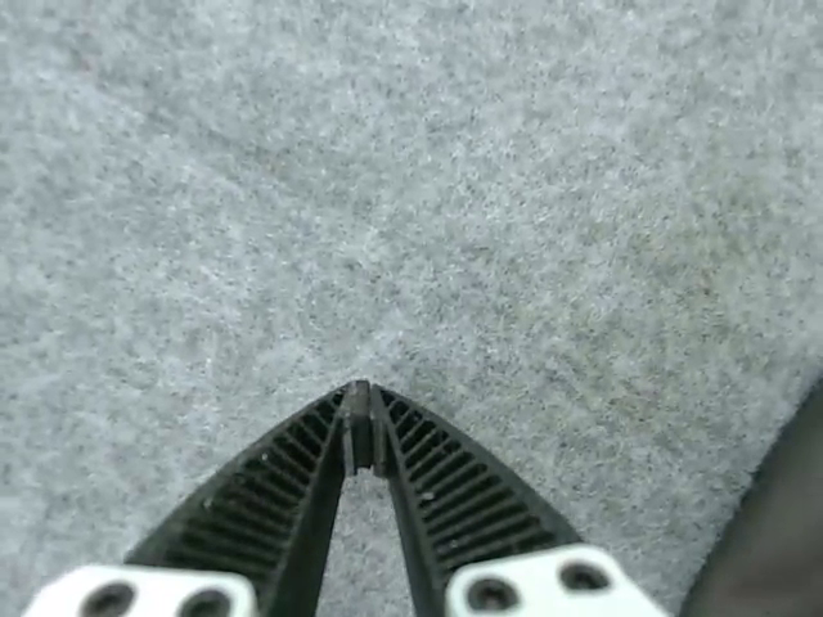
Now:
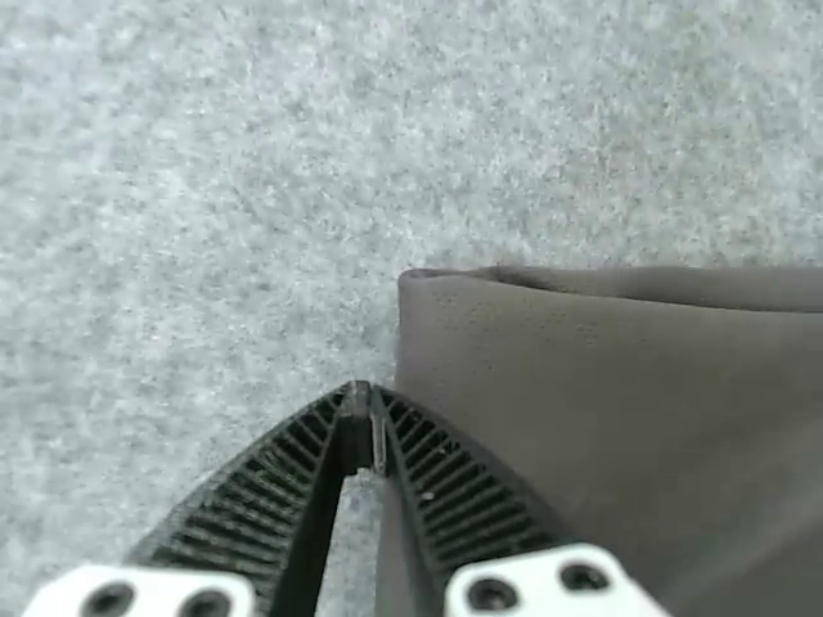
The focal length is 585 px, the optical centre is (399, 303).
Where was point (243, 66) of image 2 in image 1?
[764, 100]
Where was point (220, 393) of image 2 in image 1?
[635, 365]
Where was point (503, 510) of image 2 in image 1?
on the gripper
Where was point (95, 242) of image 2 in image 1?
[591, 197]
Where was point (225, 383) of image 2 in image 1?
[643, 359]
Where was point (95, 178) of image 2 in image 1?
[613, 143]
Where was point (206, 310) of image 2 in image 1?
[653, 291]
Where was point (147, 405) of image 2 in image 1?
[575, 350]
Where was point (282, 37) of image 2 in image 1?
[802, 90]
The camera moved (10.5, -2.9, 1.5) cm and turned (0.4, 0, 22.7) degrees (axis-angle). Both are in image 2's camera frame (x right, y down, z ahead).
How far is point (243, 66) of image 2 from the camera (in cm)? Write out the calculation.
In image 1: (764, 100)
Lens distortion: small
Without the rotation = (764, 100) rotated by (-0.4, 0, -22.7) degrees = (657, -20)
Parallax in x = 657 - 243 = 414 px
Pixels from centre = 657 - 399 = 258 px
Depth = (focal length * move right - pixels from centre * move ahead) / parallax = (585 * 10.5 - 258 * 1.5) / 414 = (6142.5 - 387) / 414 = 5755.5 / 414 = 13.9 cm
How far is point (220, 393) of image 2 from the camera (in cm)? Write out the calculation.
In image 1: (635, 365)
Lens distortion: small
Without the rotation = (635, 365) rotated by (-0.4, 0, -22.7) degrees = (641, 273)
Parallax in x = 641 - 220 = 421 px
Pixels from centre = 641 - 399 = 242 px
Depth = (focal length * move right - pixels from centre * move ahead) / parallax = (585 * 10.5 - 242 * 1.5) / 421 = (6142.5 - 363) / 421 = 5779.5 / 421 = 13.7 cm
